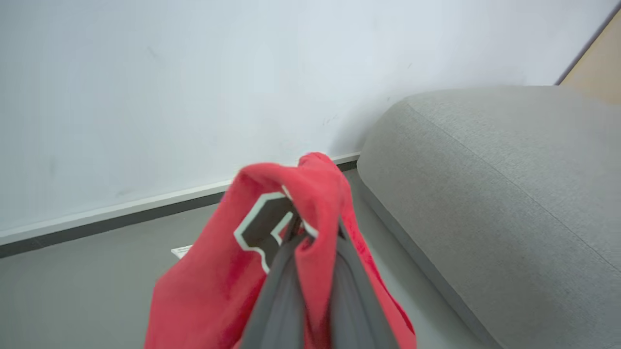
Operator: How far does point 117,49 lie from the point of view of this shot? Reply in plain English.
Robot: The estimated depth of point 117,49 from the camera is 329 mm.
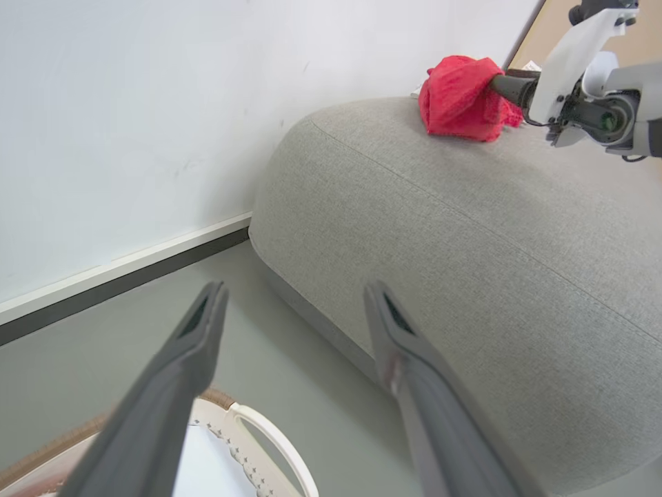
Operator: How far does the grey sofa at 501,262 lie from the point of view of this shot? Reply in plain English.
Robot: The estimated depth of the grey sofa at 501,262 from the camera is 352 mm.
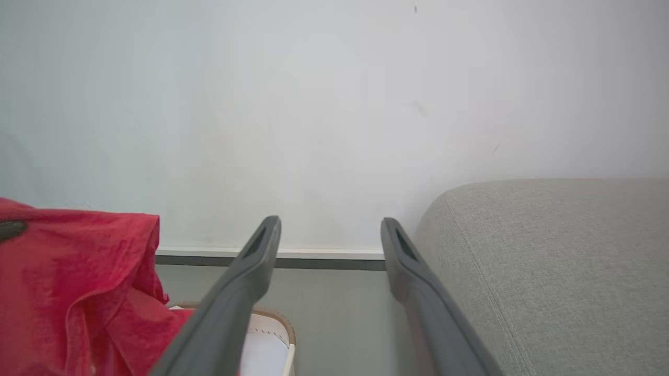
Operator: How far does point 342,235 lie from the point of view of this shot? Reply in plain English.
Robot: The estimated depth of point 342,235 from the camera is 672 mm.
